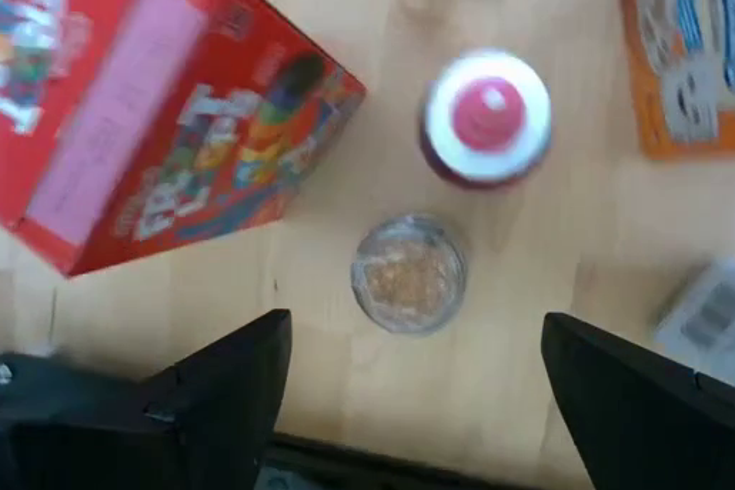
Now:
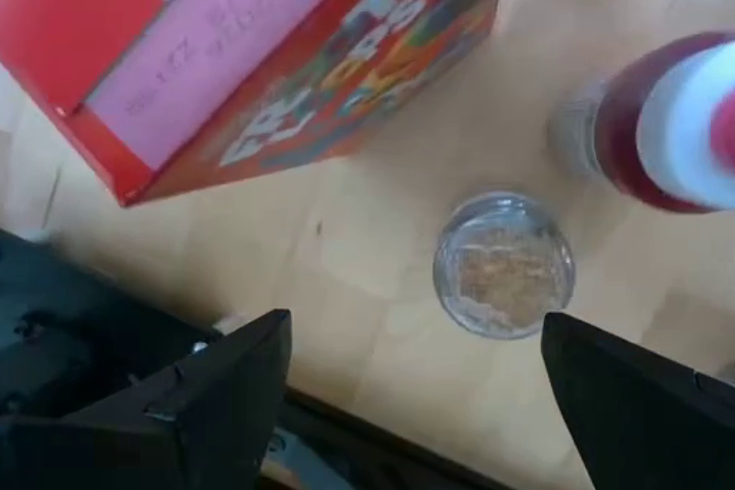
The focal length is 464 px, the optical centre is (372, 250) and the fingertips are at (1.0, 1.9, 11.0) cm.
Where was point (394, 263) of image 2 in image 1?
[344, 300]
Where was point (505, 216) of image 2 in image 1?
[393, 229]
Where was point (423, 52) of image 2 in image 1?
[289, 125]
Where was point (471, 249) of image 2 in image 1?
[371, 262]
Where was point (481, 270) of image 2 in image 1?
[385, 278]
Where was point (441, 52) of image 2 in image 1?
[316, 119]
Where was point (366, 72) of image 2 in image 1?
[237, 150]
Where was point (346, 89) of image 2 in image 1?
[227, 165]
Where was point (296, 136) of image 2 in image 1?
[204, 208]
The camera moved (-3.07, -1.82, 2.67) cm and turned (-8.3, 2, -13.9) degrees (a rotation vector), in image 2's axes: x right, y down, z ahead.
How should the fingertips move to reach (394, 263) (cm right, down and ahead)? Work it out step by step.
Same point in image 1: (344, 300)
Lens distortion: small
Corrected for the turn = (344, 300) rotated by (8.3, -2, 13.9) degrees = (325, 223)
Shift in x = 325 − 394 = -69 px
Pixels from centre = 325 − 372 = -47 px
Depth = (focal length × move right − pixels from centre × move ahead) ÷ shift = (464 × (-3.07) − (-47) × 2.67) ÷ (-69) = (-1424.48 − (-125.49)) ÷ (-69) = -1298.99 ÷ (-69) = 18.8 cm
Right of the camera = (x − centre x) × depth ÷ focal length = (394 − 372) × 18.8 ÷ 464 = 0.9 cm
Down from the camera = (y − centre y) × depth ÷ focal length = (263 − 250) × 18.8 ÷ 464 = 0.5 cm
From the fingertips = (right, down, depth) − fingertips = (0.9, 0.5, 18.8) − (1.0, 1.9, 11.0) = (-0.1, -1.4, 7.8) cm
Would the fingertips close on that exact spot? no
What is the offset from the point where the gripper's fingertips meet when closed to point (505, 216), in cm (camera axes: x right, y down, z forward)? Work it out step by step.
Same point in image 1: (393, 229)
Lens distortion: small
Corrected for the turn = (393, 229) rotated by (8.3, -2, 13.9) degrees = (390, 165)
Shift in x = 390 − 505 = -115 px
Pixels from centre = 390 − 372 = 18 px
Depth = (focal length × move right − pixels from centre × move ahead) ÷ shift = (464 × (-3.07) − 18 × 2.67) ÷ (-115) = (-1424.48 − 48.06) ÷ (-115) = -1472.54 ÷ (-115) = 12.8 cm
Right of the camera = (x − centre x) × depth ÷ focal length = (505 − 372) × 12.8 ÷ 464 = 3.7 cm
Down from the camera = (y − centre y) × depth ÷ focal length = (216 − 250) × 12.8 ÷ 464 = -0.9 cm
From the fingertips = (right, down, depth) − fingertips = (3.7, -0.9, 12.8) − (1.0, 1.9, 11.0) = (2.7, -2.8, 1.8) cm
Would the fingertips close on that exact spot? no
